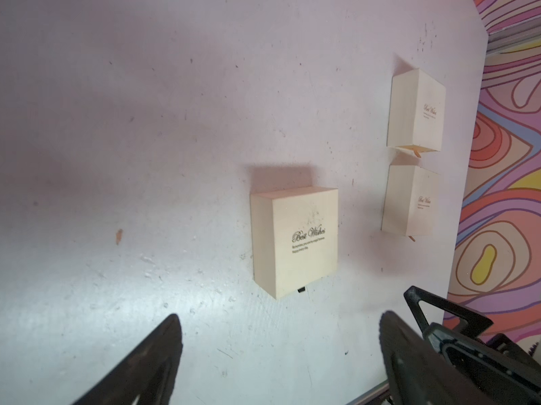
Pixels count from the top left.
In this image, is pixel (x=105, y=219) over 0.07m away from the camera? yep
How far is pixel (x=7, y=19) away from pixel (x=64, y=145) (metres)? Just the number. 0.059
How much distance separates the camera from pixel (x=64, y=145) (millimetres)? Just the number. 133
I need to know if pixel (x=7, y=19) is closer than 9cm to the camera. nope
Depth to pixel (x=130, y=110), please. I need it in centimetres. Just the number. 14.8
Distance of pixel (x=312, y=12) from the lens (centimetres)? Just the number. 22.1
